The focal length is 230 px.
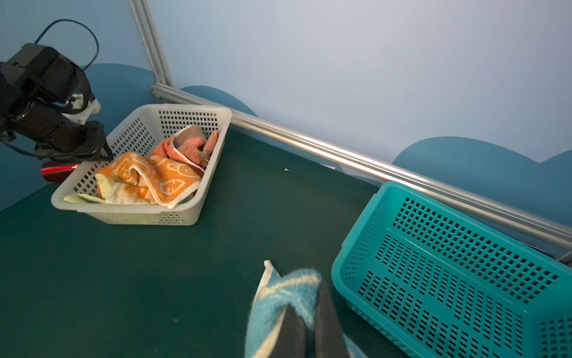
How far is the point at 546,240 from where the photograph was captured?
421mm

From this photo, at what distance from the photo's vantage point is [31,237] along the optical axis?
0.501 m

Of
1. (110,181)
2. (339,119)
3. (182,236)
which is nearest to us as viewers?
(110,181)

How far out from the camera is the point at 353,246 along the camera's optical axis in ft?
1.235

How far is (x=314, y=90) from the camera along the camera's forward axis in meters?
0.548

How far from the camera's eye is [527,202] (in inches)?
17.41

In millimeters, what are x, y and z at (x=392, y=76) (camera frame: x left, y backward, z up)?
(-215, -442, 195)

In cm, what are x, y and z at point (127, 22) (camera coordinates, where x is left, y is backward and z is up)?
(45.0, -66.0, 41.8)

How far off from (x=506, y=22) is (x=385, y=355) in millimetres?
516

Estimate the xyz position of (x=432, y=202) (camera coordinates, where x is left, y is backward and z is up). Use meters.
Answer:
(-0.292, -0.438, -0.043)

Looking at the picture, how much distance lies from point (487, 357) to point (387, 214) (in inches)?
10.12

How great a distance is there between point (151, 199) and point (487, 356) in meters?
0.621

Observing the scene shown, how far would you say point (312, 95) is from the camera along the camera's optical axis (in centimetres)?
55.8

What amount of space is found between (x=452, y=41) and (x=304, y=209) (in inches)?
16.47

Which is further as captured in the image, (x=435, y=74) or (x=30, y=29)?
(x=30, y=29)

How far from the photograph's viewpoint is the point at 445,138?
0.458m

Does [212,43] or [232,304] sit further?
[212,43]

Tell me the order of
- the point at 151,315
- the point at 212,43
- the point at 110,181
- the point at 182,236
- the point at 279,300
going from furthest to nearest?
the point at 212,43 > the point at 182,236 > the point at 110,181 > the point at 151,315 > the point at 279,300

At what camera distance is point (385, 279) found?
0.435 meters

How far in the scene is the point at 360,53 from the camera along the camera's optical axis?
448 mm

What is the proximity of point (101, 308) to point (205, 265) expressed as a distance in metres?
0.170

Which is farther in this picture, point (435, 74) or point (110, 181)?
point (110, 181)

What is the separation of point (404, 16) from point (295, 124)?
0.337 m
